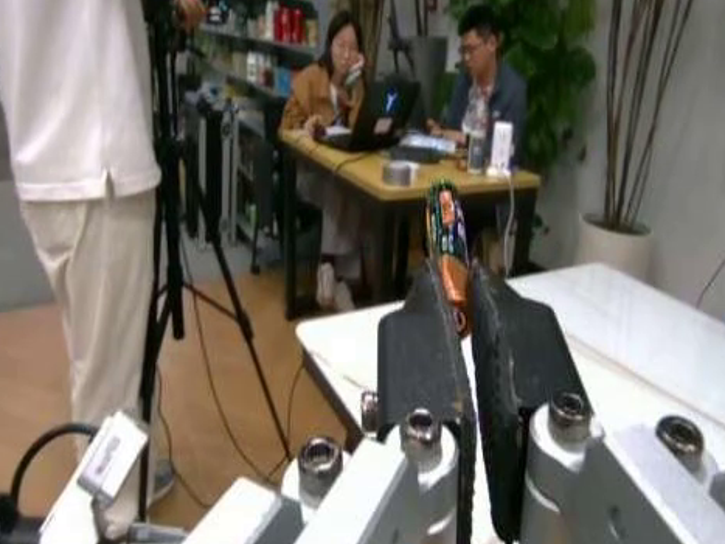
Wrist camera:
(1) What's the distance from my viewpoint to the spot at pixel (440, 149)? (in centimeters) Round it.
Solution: Approx. 221 centimeters
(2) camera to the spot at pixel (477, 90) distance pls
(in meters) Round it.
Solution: Approx. 2.54 meters
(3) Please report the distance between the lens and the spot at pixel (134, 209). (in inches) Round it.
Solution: Approx. 45 inches
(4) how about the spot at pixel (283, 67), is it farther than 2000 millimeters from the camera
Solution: Yes
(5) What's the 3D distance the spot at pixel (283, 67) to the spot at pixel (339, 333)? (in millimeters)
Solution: Approx. 2781 millimeters
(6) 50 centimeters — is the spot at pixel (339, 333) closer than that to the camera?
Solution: No
